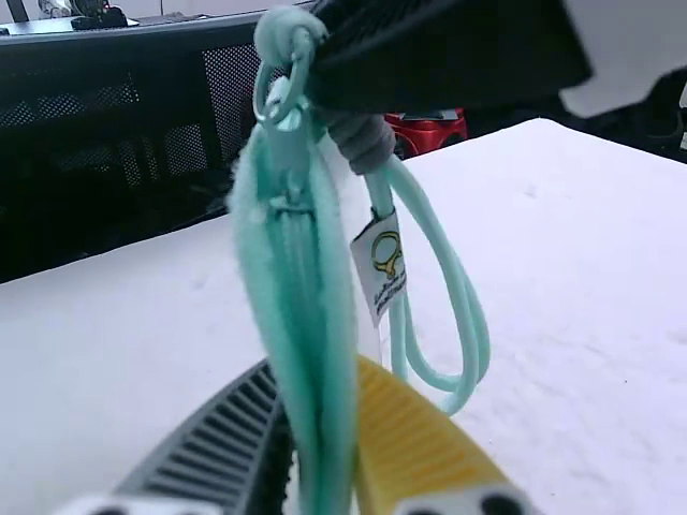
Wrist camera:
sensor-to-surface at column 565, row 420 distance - 291 mm
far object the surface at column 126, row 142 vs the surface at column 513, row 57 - The surface at column 126, row 142
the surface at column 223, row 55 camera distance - 520 mm
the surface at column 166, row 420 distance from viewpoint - 304 mm
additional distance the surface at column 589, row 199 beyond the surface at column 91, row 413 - 198 mm
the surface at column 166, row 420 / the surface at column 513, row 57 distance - 296 mm
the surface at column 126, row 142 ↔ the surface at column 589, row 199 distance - 501 mm
